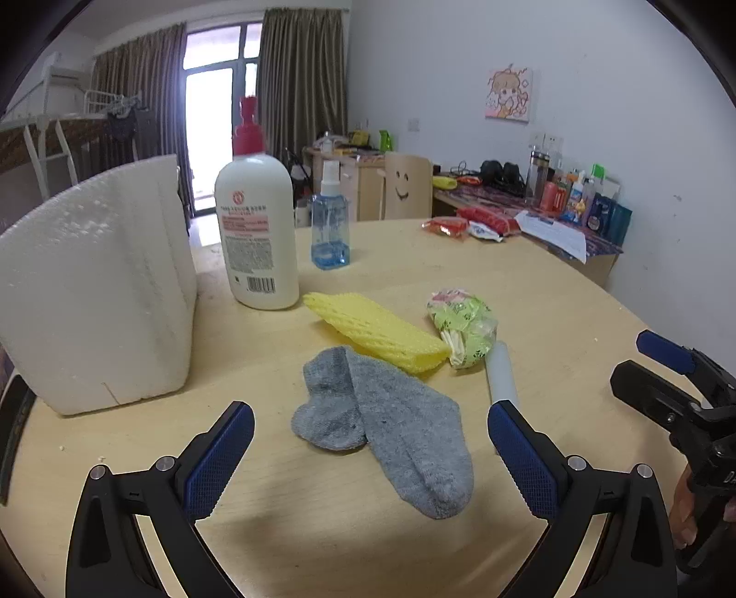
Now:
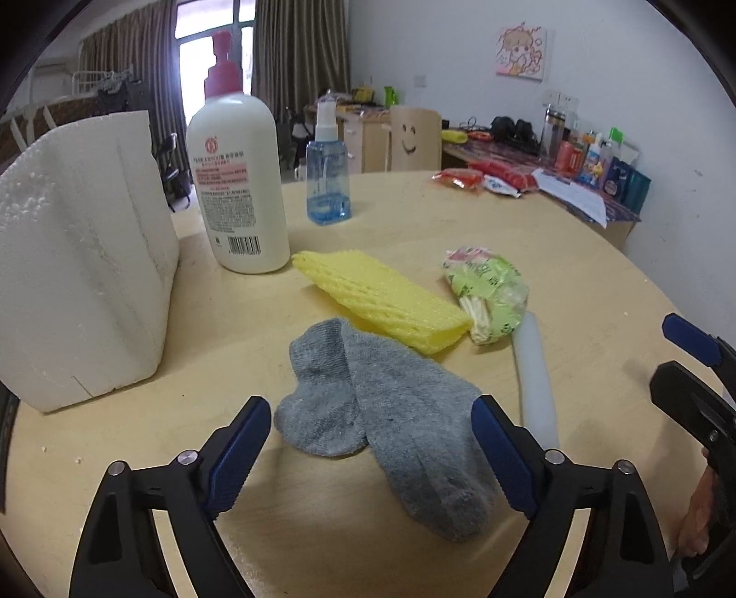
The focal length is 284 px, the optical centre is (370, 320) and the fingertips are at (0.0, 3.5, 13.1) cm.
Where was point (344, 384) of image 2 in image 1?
[347, 398]
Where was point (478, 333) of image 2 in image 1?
[455, 359]
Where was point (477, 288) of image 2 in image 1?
[455, 322]
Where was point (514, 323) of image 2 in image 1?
[485, 349]
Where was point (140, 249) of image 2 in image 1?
[173, 281]
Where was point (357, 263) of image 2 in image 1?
[356, 303]
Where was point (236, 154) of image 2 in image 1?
[260, 208]
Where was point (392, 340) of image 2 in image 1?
[385, 362]
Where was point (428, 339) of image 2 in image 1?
[412, 360]
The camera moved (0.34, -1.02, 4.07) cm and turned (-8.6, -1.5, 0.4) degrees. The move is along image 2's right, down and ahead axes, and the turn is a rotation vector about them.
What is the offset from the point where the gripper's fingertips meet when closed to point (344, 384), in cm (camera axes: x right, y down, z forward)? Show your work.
In image 1: (347, 398)
Lens distortion: small
Corrected for the turn = (347, 398) rotated by (8.6, 1.5, -0.4) degrees = (355, 354)
Parallax in y = 354 - 384 = -30 px
Pixels from centre = 354 - 320 = 34 px
Depth = (focal length × move down - pixels from centre × move ahead) / parallax = (284 × (-1.02) - 34 × 4.07) / (-30) = (-289.68 - 138.38) / (-30) = -428.06 / (-30) = 14.3 cm
Right of the camera = (x - centre x) × depth / focal length = (344 - 370) × 14.3 / 284 = -1.3 cm
Down from the camera = (y - centre y) × depth / focal length = (384 - 320) × 14.3 / 284 = 3.2 cm
Offset = (right, down, depth) - fingertips = (-1.3, 3.2, 14.3) - (0.0, 3.5, 13.1) = (-1.3, -0.3, 1.2) cm
Between the fingers? maybe
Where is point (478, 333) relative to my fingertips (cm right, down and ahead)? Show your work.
In image 1: (455, 359)
Lens distortion: small
Corrected for the turn = (455, 359) rotated by (8.6, 1.5, -0.4) degrees = (462, 316)
Parallax in y = 316 - 333 = -17 px
Pixels from centre = 316 - 320 = -4 px
Depth = (focal length × move down - pixels from centre × move ahead) / parallax = (284 × (-1.02) - (-4) × 4.07) / (-17) = (-289.68 - (-16.28)) / (-17) = -273.4 / (-17) = 16.1 cm
Right of the camera ≈ 6.4 cm
Down from the camera ≈ 0.8 cm
Offset = (right, down, depth) - fingertips = (6.4, 0.8, 16.1) - (0.0, 3.5, 13.1) = (6.4, -2.7, 3.0) cm
Between the fingers? no
